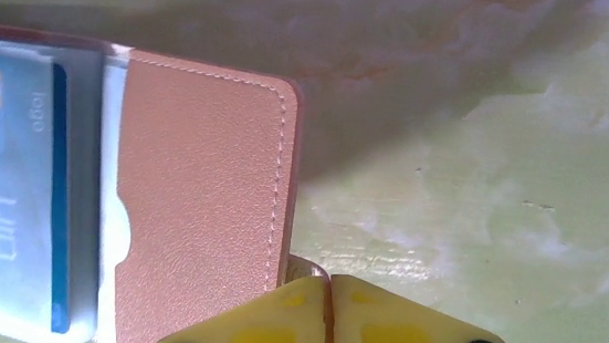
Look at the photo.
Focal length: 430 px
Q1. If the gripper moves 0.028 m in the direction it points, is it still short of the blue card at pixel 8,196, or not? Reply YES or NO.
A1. YES

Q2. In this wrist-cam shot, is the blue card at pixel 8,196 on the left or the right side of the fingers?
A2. left

